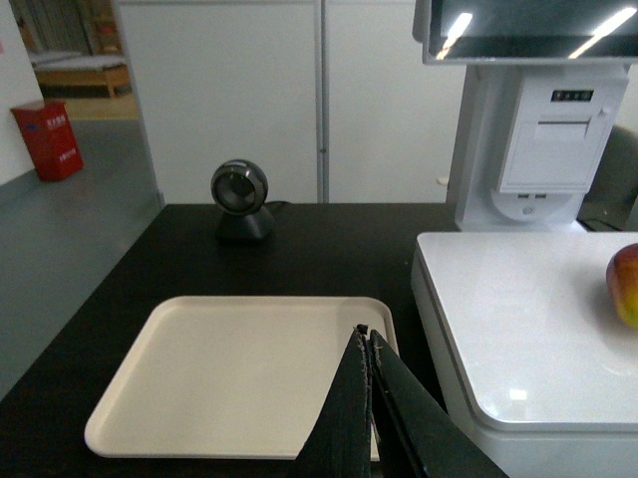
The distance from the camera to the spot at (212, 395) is 41.1 cm.
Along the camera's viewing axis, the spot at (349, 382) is 7.9 cm out.
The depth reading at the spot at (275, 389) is 41.6 cm.
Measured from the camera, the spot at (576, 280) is 42.8 cm away.
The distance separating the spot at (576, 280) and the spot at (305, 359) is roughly 30.6 cm.
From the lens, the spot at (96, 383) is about 42.5 cm away.
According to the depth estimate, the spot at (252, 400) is 40.4 cm from the camera.
